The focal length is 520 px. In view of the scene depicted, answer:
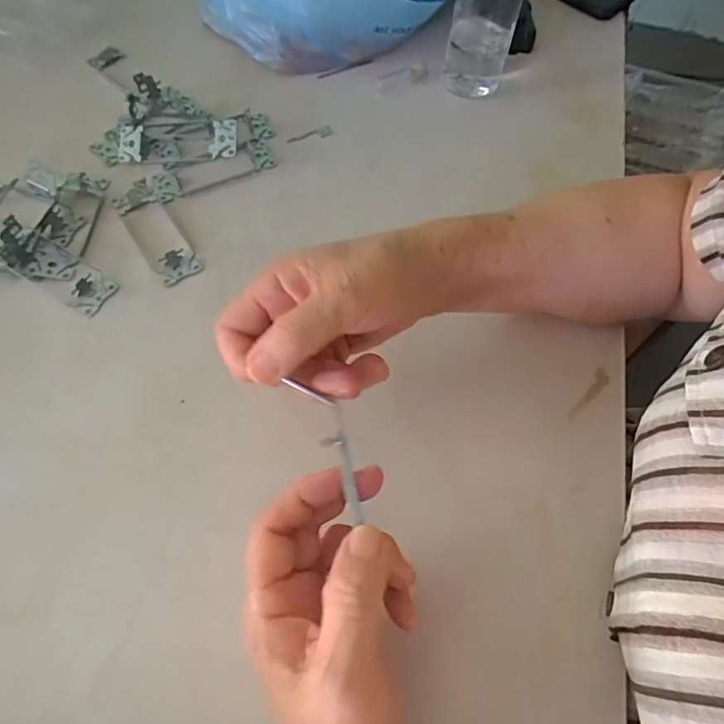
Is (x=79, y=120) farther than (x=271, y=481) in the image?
Yes

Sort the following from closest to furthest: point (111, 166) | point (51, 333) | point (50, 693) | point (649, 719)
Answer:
point (649, 719), point (50, 693), point (51, 333), point (111, 166)

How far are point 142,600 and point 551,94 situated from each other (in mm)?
558

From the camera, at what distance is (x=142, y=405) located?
35.7 centimetres

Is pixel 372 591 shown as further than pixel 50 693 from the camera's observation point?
No

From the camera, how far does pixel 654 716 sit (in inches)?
8.35

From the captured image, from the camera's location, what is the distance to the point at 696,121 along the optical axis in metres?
0.816

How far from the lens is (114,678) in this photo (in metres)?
0.291

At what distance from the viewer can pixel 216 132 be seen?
449 mm

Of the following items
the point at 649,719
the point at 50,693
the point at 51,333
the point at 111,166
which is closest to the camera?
the point at 649,719

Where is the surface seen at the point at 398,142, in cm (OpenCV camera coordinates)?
(3.4, -20.5, 48.2)

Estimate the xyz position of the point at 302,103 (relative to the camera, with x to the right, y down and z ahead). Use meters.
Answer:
(-0.056, -0.243, 0.487)

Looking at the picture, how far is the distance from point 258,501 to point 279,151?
31.4cm

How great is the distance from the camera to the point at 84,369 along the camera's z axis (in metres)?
0.368

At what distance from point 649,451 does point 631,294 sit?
14.6 cm

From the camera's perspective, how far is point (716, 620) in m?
0.205

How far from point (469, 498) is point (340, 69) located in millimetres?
433

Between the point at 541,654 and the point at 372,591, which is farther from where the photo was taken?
the point at 541,654

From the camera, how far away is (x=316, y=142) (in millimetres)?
476

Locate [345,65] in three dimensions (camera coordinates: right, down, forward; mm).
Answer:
(-16, -297, 519)

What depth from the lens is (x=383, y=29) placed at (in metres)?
0.502

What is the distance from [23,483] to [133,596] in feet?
0.349

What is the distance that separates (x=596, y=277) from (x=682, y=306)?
8.4 cm
